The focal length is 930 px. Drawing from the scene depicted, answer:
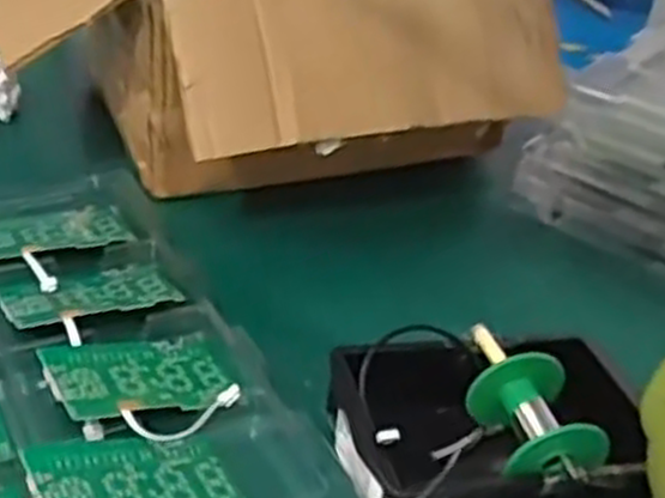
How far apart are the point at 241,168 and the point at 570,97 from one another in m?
0.309

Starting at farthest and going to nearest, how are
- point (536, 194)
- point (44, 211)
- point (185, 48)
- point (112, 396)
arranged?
point (536, 194) > point (44, 211) > point (185, 48) > point (112, 396)

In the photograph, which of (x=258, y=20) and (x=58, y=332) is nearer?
(x=58, y=332)

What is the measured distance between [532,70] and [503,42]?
0.041 meters

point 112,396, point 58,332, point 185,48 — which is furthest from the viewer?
point 185,48

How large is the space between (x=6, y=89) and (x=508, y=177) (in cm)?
54.7

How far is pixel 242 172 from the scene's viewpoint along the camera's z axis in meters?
0.889

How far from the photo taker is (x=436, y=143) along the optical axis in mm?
847

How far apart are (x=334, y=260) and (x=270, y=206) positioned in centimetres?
9.5

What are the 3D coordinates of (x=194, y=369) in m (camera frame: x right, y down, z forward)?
(-0.101, 0.088, 0.674)

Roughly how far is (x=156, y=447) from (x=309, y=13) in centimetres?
38.7

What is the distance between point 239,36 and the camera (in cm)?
76.7

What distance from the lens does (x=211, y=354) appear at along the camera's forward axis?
0.693 m

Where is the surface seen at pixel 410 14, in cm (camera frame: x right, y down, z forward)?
(6.7, -20.3, 81.5)

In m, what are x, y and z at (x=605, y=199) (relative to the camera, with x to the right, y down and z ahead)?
(0.257, -0.047, 0.907)

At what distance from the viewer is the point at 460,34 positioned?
83.9 cm

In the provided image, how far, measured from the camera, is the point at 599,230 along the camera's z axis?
936 millimetres

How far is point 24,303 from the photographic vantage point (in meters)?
0.697

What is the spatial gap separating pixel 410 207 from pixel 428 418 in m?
0.338

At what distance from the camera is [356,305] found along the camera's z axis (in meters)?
0.833

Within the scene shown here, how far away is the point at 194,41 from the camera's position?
2.488 ft

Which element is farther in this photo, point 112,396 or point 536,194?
point 536,194

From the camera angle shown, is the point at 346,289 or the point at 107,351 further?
the point at 346,289
